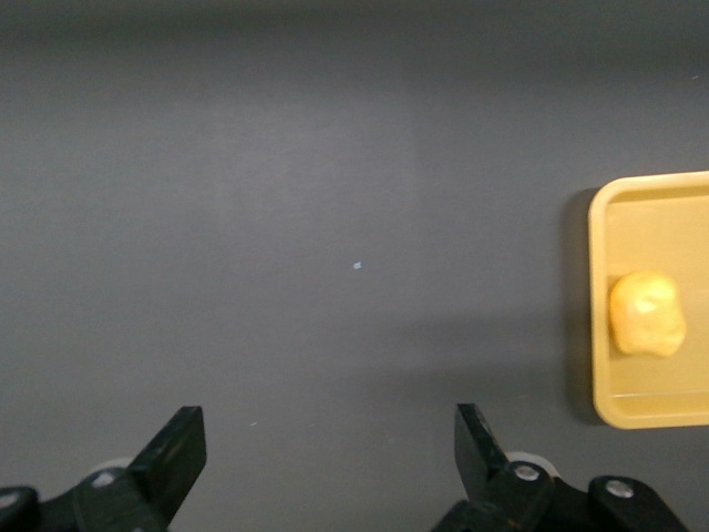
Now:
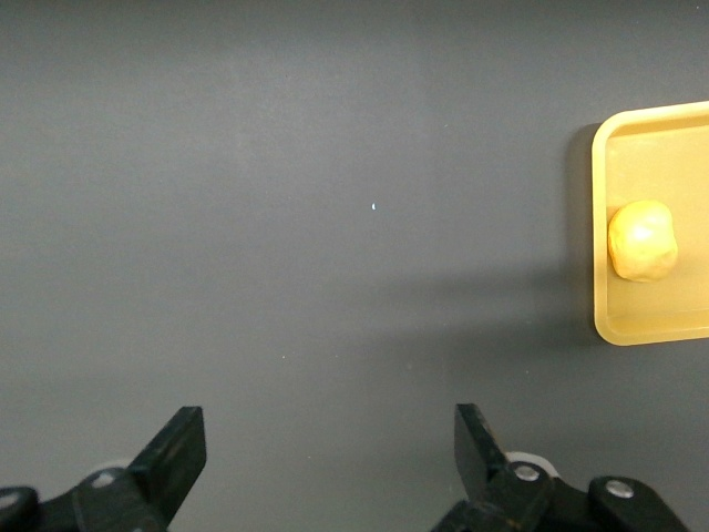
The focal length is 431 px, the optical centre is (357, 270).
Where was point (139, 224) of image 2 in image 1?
[107, 273]
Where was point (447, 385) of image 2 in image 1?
[431, 462]
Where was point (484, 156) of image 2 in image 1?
[476, 217]
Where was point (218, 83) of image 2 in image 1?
[201, 132]
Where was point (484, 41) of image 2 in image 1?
[478, 100]
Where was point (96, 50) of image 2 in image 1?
[78, 94]
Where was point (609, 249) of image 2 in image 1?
[610, 321]
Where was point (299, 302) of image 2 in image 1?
[274, 363]
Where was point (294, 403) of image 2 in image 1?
[262, 476]
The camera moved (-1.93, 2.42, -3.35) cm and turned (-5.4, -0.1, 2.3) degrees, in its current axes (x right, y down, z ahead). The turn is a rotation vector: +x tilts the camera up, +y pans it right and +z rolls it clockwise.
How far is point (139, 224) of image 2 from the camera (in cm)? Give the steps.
Match in image 1: (107, 273)
Lens distortion: small
With the camera's turn undone = (107, 273) rotated by (5.4, 0.1, -2.3) degrees = (107, 242)
Parallax in x = 107 - 139 = -32 px
Pixels from centre = 107 - 357 = -250 px
Depth = (focal length × move right - pixels from centre × move ahead) / parallax = (431 × (-1.93) - (-250) × (-3.35)) / (-32) = (-831.83 - 837.5) / (-32) = -1669.33 / (-32) = 52.2 cm
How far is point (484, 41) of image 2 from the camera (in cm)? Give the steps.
Match in image 1: (478, 100)
Lens distortion: small
With the camera's turn undone = (478, 100) rotated by (5.4, 0.1, -2.3) degrees = (476, 46)
Parallax in x = 476 - 484 = -8 px, too small to triangulate
Estimated depth ≈ 46.6 cm
